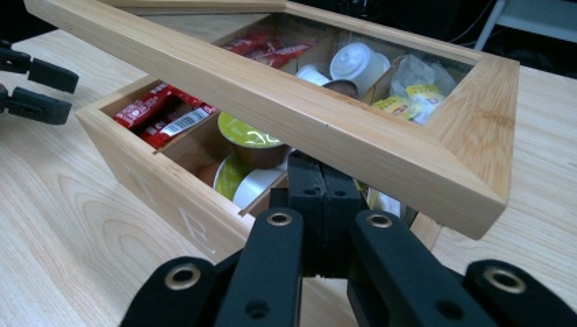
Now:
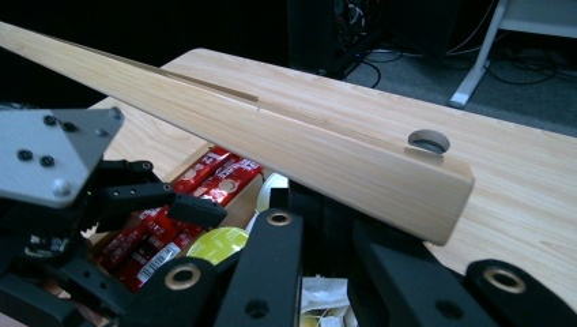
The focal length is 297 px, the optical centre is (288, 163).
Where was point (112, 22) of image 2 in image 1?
out of view
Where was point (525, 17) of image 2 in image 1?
[523, 14]
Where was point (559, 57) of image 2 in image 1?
[546, 61]
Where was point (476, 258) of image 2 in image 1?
[506, 172]
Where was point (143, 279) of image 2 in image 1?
[169, 133]
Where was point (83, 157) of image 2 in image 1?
out of view
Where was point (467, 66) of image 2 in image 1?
hidden
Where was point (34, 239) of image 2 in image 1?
out of view
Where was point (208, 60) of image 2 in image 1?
out of view
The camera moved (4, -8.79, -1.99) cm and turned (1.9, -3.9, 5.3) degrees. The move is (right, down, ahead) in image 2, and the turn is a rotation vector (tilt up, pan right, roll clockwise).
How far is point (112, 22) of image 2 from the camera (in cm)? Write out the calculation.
Match in image 1: out of view, so can't triangulate
Estimated depth ~ 90.0 cm
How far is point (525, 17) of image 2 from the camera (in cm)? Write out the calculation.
Match in image 1: (523, 14)
Lens distortion: small
Without the rotation = (523, 14) rotated by (-1.9, 3.9, -5.3) degrees = (538, -5)
Parallax in y = -5 - 17 = -22 px
Pixels from centre = -5 - 163 = -168 px
Depth = (focal length * move down - pixels from centre * move ahead) / parallax = (297 * (-8.79) - (-168) * (-1.99)) / (-22) = (-2610.63 - 334.32) / (-22) = -2944.95 / (-22) = 133.9 cm
